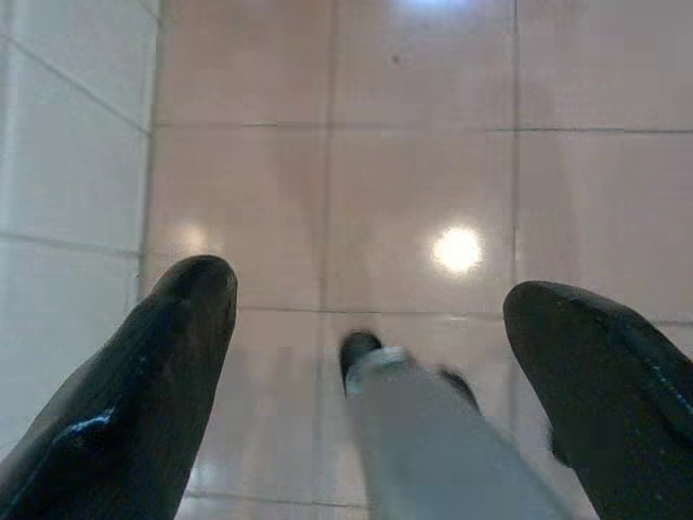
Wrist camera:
depth of the spot at (312, 111)
I need it in inches.
Answer: 26.8 inches
Quick one: the spot at (638, 373) or the spot at (327, 105), which is farther out from the camera?
Answer: the spot at (327, 105)
What depth would a depth sensor at the camera report for the spot at (318, 243)? I need it in inches.
Answer: 26.3 inches
What's nearer the camera in this picture, the spot at (41, 89) or the spot at (443, 100)?
Answer: the spot at (41, 89)
From where this photo was taken, how far away is the spot at (511, 83)? I need it in inches.
Answer: 26.1 inches
Give the 3D distance separating the spot at (443, 100) and the spot at (318, 243). I need it in inches.
Answer: 11.3 inches
How far does the spot at (638, 373) sit from the spot at (41, 89)? I need it in inches.
Answer: 21.7 inches
